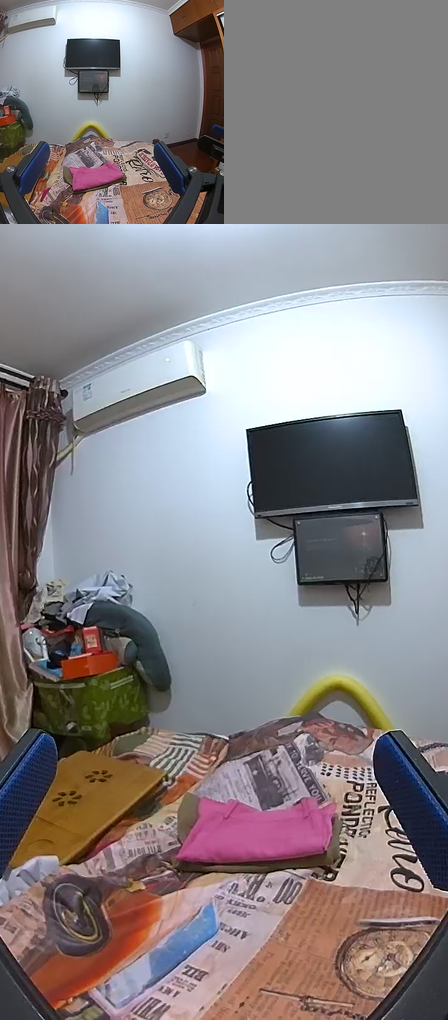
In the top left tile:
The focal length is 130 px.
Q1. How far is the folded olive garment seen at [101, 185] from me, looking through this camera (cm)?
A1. 52.8

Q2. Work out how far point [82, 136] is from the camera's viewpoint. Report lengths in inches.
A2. 67.4

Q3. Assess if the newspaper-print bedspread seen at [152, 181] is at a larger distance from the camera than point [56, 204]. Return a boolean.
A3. True

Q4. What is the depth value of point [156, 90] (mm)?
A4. 1856

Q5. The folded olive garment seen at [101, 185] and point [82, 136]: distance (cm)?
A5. 124.2

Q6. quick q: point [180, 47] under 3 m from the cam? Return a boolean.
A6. True

